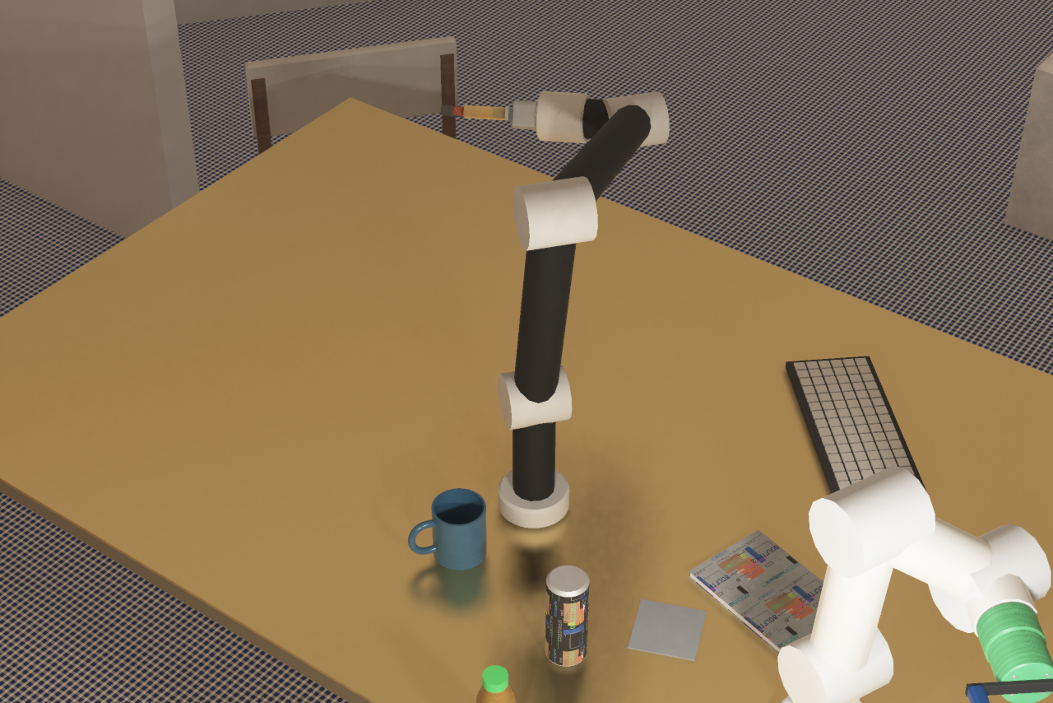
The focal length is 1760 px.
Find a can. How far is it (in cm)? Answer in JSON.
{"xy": [567, 615], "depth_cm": 214.9}
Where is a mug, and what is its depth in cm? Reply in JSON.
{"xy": [455, 529], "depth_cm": 229.7}
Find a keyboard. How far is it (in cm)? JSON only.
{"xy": [849, 419], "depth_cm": 256.1}
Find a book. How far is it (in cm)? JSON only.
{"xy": [763, 588], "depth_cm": 230.3}
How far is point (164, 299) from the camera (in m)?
2.813
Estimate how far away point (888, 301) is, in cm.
424.1
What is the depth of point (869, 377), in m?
2.636
